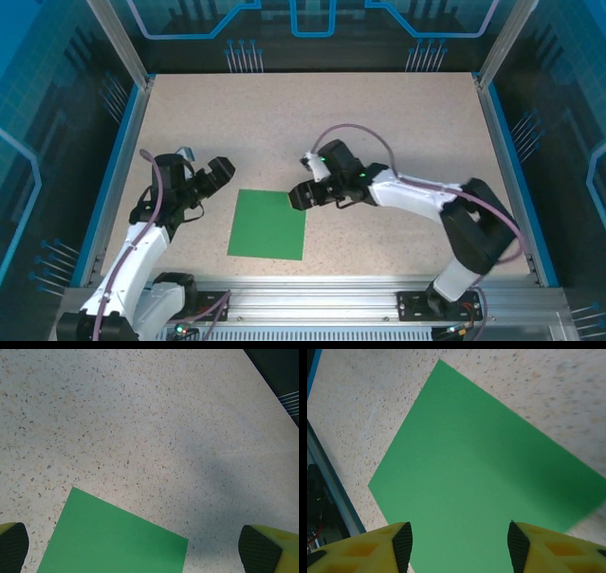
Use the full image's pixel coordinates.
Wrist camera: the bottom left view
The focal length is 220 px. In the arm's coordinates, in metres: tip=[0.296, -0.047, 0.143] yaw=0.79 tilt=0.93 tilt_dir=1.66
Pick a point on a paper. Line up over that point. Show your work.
Paper: at (112, 550)
Going straight down, the gripper lands at: (34, 514)
Offset right in the picture ≈ 0.085 m
Offset up in the picture ≈ -0.041 m
Picture right, in the arm's axes = (cos(yaw), sin(yaw)) = (cos(0.79), sin(0.79)) = (0.704, 0.710)
Picture up, in the arm's axes = (-sin(yaw), cos(yaw)) = (-0.710, 0.704)
Move = offset right × picture right + offset up × picture up = 0.085 × (0.704, 0.710) + (-0.041) × (-0.710, 0.704) = (0.089, 0.031) m
New position = tip + move = (0.296, -0.047) + (0.089, 0.031) = (0.385, -0.016) m
Length of the move = √(0.089² + 0.031²) = 0.094 m
Lined up to begin with (within 0.02 m)? 0.094 ≥ 0.02, so no
